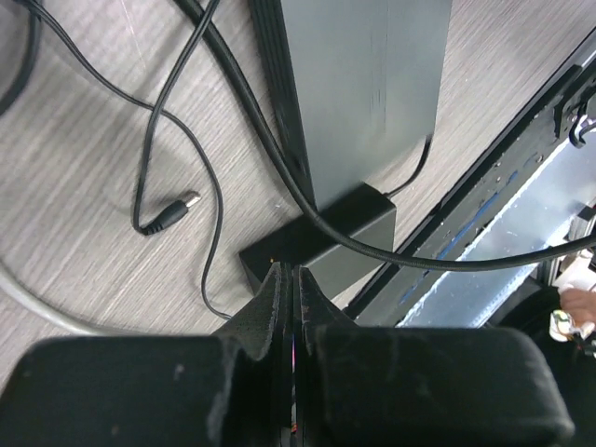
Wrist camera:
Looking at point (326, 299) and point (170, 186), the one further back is point (170, 186).
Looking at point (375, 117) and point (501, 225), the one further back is point (501, 225).
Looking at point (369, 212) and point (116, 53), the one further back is point (369, 212).
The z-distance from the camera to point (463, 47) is 25cm.
